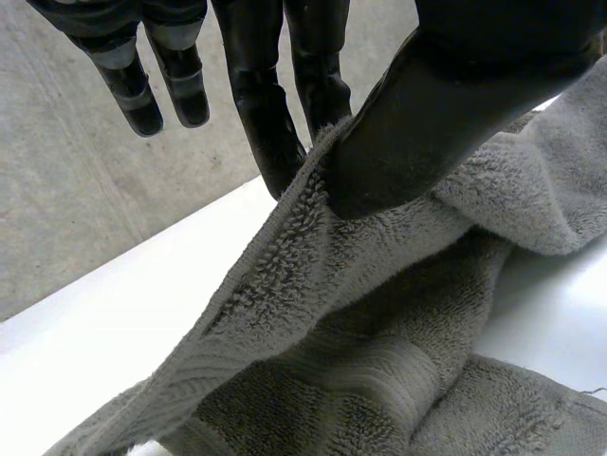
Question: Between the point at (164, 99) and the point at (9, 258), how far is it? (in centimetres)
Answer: ~37.3 centimetres.

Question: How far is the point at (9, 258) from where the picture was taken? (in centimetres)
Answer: ~56.6 centimetres.

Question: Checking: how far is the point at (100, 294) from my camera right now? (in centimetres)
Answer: ~53.9 centimetres.

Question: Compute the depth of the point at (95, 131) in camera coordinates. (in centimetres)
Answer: ~63.1 centimetres.

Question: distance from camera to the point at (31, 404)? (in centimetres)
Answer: ~35.9 centimetres.

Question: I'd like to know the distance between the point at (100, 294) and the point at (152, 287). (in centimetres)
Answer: ~10.3 centimetres.

